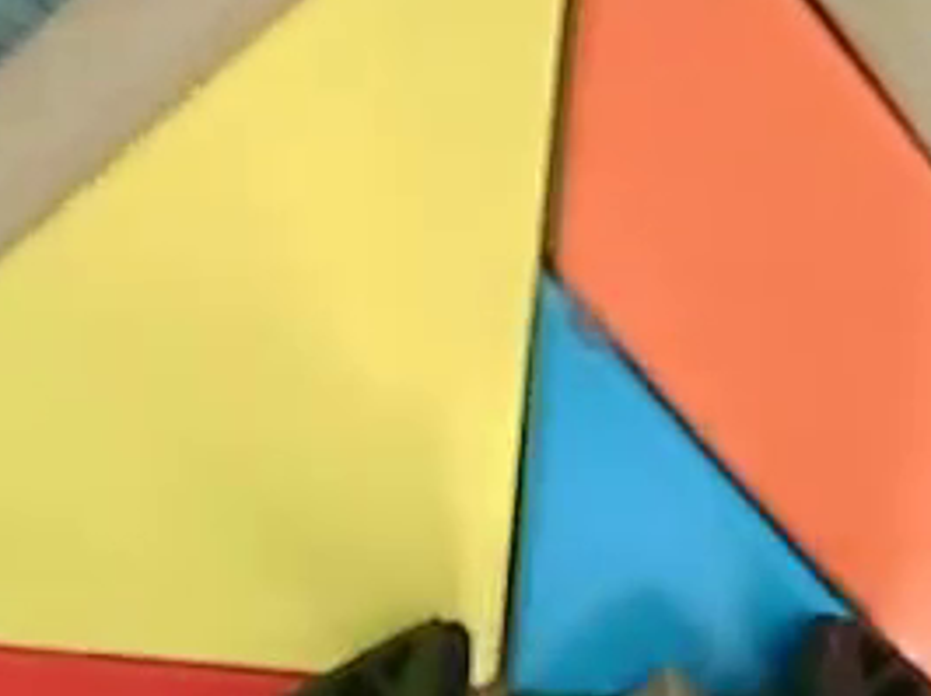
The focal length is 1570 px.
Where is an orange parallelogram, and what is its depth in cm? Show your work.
Location: (764, 218)
Edge pixels: (621, 342), (900, 129)
Apparent size = √((900 − 621)² + (342 − 129)²) = 351 px
Physical size ≈ 2.5 cm
Depth = focal length × physical size ÷ apparent size = 1570 × 2.5 ÷ 351 = 11.2 cm
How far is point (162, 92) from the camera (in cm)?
11.0
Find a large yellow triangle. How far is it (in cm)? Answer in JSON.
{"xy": [225, 341], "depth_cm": 11.6}
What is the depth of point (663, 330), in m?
0.115
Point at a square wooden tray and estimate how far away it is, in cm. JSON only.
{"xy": [922, 61], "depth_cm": 10.9}
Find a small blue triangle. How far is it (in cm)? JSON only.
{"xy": [624, 550], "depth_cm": 12.2}
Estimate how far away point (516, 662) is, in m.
0.125
